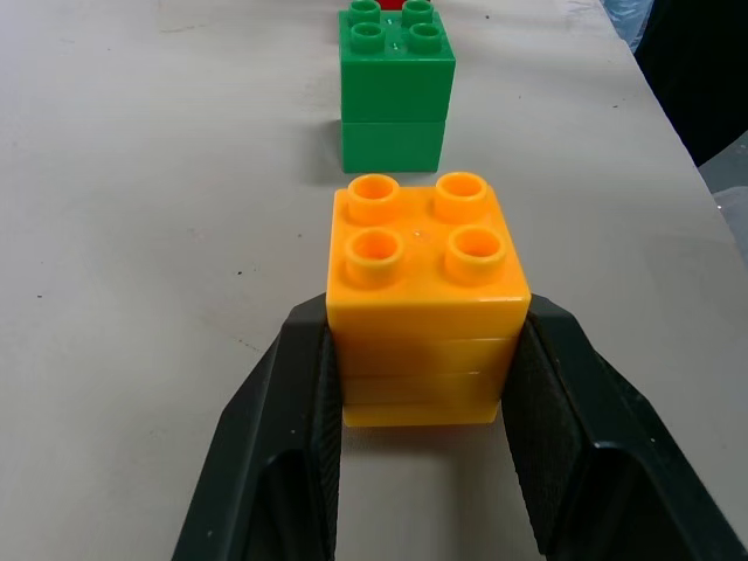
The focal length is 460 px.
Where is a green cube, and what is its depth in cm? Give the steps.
Location: (395, 53)
Opposite edges: (340, 61), (455, 61)
Apparent size = 455 - 340 = 115 px
Actual size: about 3.0 cm
Depth = focal length * actual size / apparent size = 460 * 3.0 / 115 = 12.0 cm
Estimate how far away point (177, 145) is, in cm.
15.1
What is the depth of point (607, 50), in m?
0.208
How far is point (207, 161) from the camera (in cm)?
14.6
